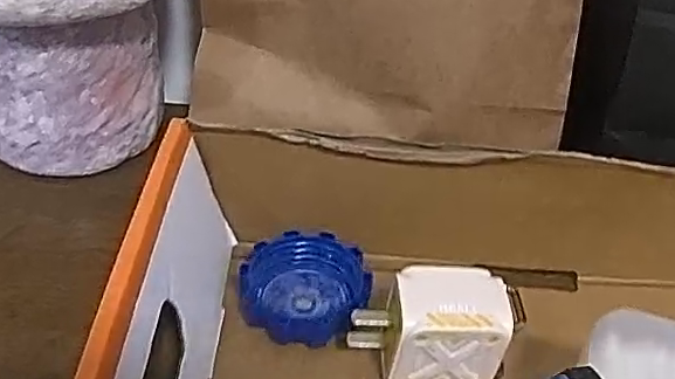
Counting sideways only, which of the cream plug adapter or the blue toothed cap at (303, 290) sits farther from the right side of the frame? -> the blue toothed cap
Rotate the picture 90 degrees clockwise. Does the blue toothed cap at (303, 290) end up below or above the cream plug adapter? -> above
